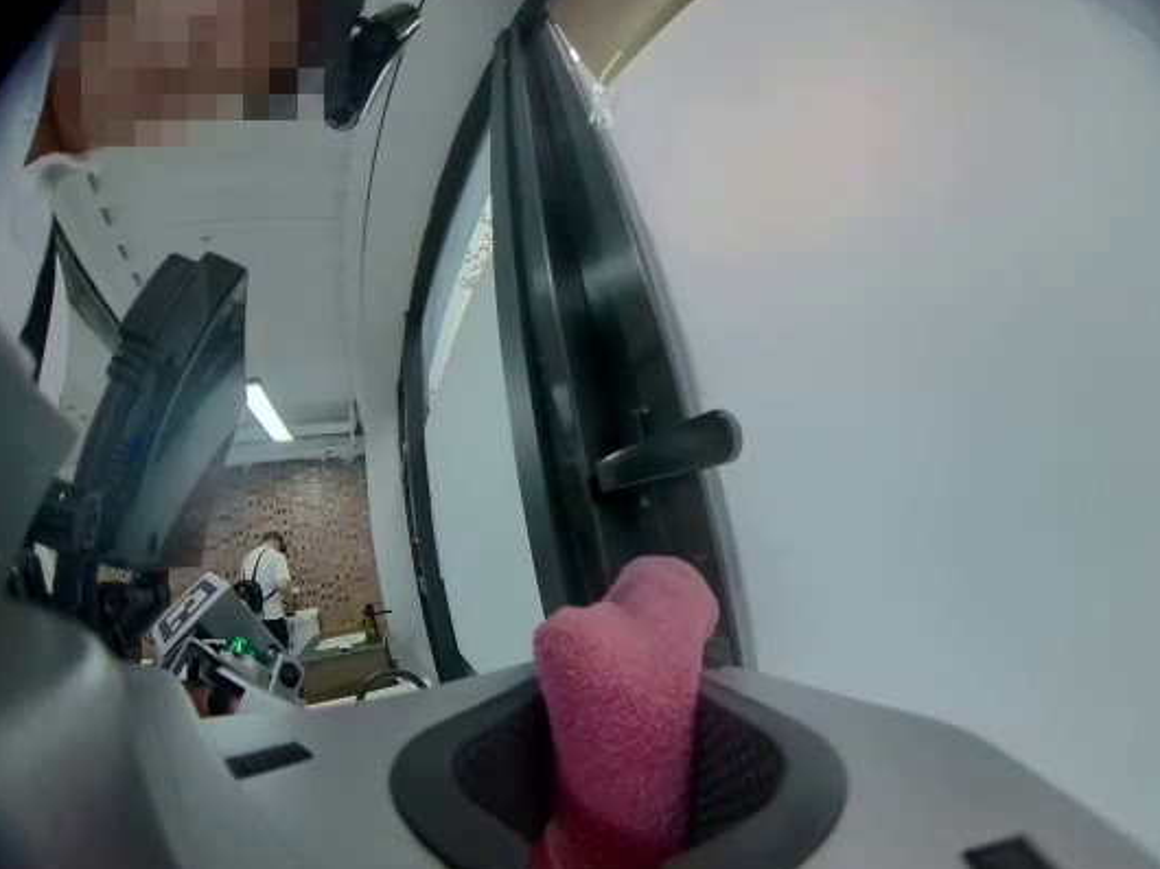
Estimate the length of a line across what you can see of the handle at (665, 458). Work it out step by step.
Actual size ≈ 2.8 cm
Opposite edges: (655, 429), (673, 480)
Apparent size = √((673 - 655)² + (480 - 429)²) = 54 px
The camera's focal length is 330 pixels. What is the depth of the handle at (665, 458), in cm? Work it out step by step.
Depth = focal length × actual size / apparent size = 330 × 2.8 / 54 = 17.1 cm
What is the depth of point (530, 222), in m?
0.30
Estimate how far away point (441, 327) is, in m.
1.27
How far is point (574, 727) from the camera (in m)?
0.07
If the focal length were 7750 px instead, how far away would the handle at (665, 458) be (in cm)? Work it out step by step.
Depth = focal length × actual size / apparent size = 7750 × 2.8 / 54 = 401.9 cm
